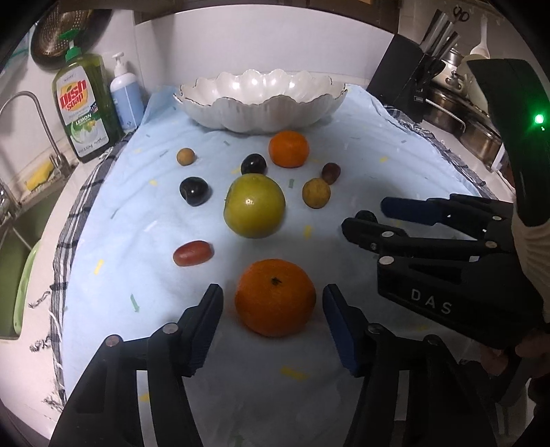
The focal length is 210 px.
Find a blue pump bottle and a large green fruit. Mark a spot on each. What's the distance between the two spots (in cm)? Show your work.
Blue pump bottle: at (126, 100), depth ≈ 27.2 cm
Large green fruit: at (254, 206), depth ≈ 14.1 cm
Offset across the image ≈ 35.9 cm
Depth offset = 27.2 - 14.1 = 13.1 cm
Total distance = sqrt(offset across the image^2 + depth offset^2) = sqrt(35.9^2 + 13.1^2) = 38.2 cm
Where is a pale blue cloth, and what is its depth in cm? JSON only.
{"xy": [165, 213], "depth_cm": 18.1}
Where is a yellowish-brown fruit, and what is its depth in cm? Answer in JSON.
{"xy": [316, 193], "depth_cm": 17.7}
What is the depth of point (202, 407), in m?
0.087
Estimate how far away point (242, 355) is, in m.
0.110
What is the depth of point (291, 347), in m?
0.112
